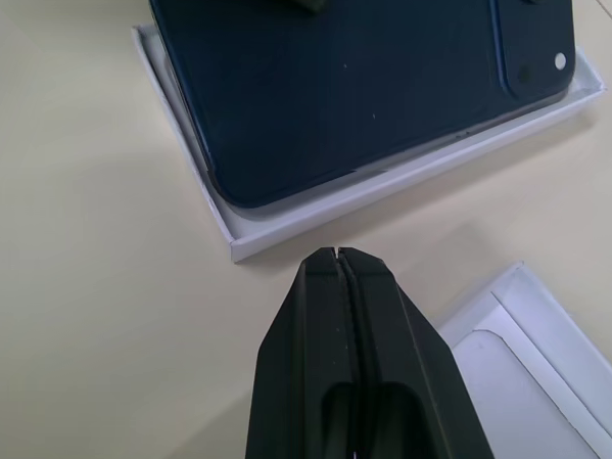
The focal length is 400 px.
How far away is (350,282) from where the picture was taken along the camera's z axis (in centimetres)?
7.8

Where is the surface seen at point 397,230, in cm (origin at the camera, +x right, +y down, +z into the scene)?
(3.4, 0.0, 15.2)

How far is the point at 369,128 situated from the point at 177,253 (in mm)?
84

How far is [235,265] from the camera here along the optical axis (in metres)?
0.139

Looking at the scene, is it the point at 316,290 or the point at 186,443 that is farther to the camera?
the point at 186,443

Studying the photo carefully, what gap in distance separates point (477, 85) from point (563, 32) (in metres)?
0.051

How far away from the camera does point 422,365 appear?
0.062 metres

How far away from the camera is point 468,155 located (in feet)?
0.538

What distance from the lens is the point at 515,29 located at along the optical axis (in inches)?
6.60

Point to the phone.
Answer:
(358, 81)

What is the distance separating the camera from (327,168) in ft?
0.488

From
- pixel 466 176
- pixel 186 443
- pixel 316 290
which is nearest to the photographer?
pixel 316 290

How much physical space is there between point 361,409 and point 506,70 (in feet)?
0.530

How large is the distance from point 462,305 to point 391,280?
0.264ft

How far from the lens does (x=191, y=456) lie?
0.392 feet

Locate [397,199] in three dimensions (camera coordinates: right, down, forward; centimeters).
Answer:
(3.5, -1.1, 15.5)

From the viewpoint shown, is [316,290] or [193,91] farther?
[193,91]

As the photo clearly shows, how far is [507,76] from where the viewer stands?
16.9 cm
